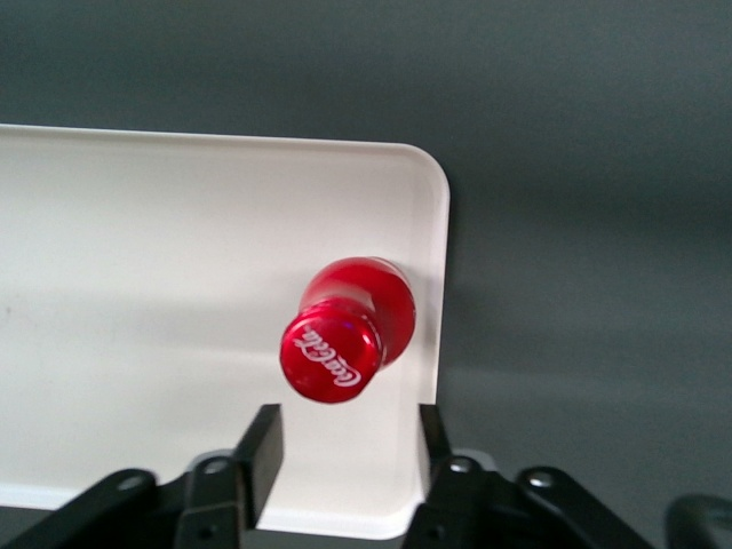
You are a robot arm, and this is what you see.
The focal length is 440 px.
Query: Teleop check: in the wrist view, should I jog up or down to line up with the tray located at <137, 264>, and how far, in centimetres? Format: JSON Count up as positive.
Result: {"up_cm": 4.1}
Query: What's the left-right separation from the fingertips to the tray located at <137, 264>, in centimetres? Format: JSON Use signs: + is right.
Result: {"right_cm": -15.5}
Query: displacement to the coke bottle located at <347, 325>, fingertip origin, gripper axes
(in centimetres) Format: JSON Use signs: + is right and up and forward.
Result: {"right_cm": 0.3, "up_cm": 4.3, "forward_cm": -2.8}
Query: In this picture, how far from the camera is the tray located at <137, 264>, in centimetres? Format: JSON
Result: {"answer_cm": 30.8}
